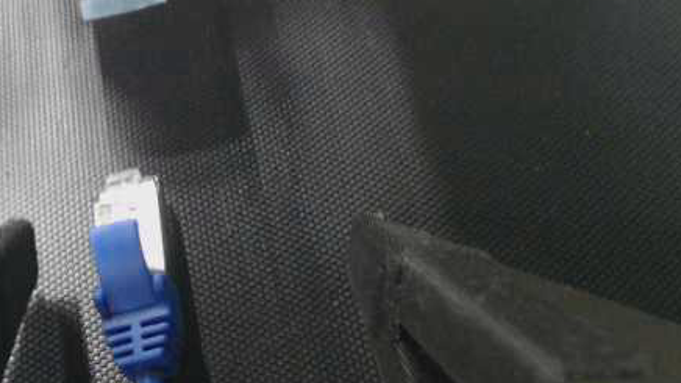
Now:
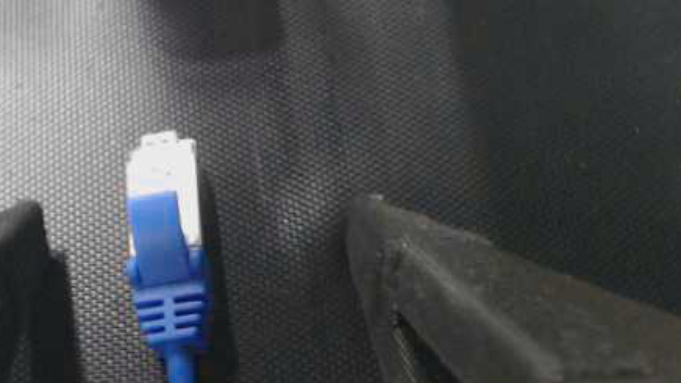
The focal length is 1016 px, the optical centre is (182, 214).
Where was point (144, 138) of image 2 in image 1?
[109, 178]
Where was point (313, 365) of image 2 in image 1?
out of view
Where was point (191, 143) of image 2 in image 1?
[153, 178]
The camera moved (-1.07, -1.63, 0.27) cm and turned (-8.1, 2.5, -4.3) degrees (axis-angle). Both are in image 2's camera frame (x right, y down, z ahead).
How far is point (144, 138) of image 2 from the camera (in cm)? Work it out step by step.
In image 1: (109, 178)
Lens distortion: small
Without the rotation = (109, 178) rotated by (8.1, -2.5, 4.3) degrees = (71, 25)
Parallax in y = 25 - 138 = -113 px
Pixels from centre = 25 - 214 = -189 px
Depth = (focal length * move down - pixels from centre * move ahead) / parallax = (1016 * (-1.63) - (-189) * 0.27) / (-113) = (-1656.08 - (-51.03)) / (-113) = -1605.05 / (-113) = 14.2 cm
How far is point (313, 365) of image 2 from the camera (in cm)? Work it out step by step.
In image 1: out of view, so can't triangulate
Depth: about 13.9 cm
